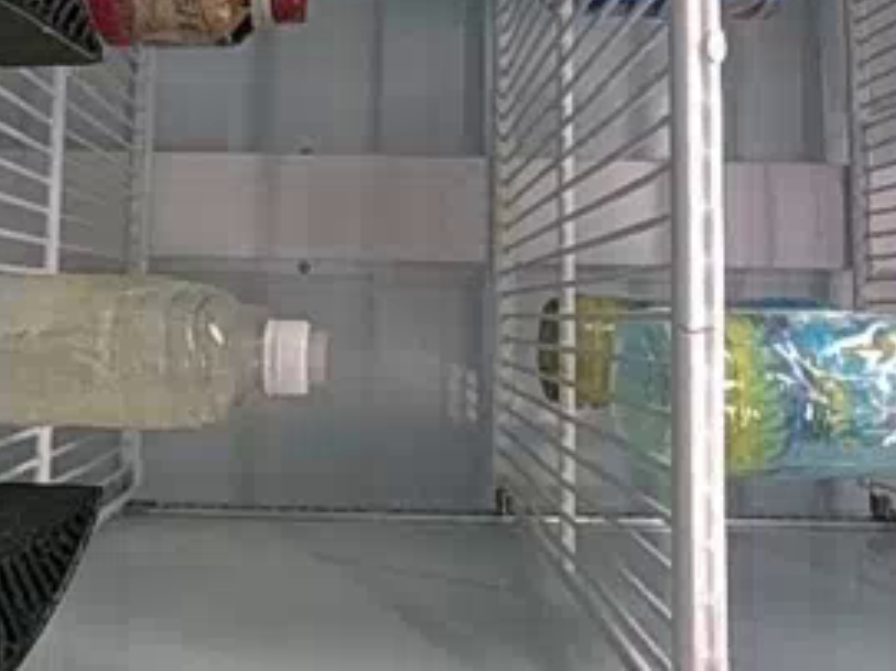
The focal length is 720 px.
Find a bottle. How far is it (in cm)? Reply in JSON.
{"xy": [54, 348], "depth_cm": 26.9}
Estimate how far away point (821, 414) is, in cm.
25.2
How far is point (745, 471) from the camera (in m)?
0.264
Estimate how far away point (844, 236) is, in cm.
55.4
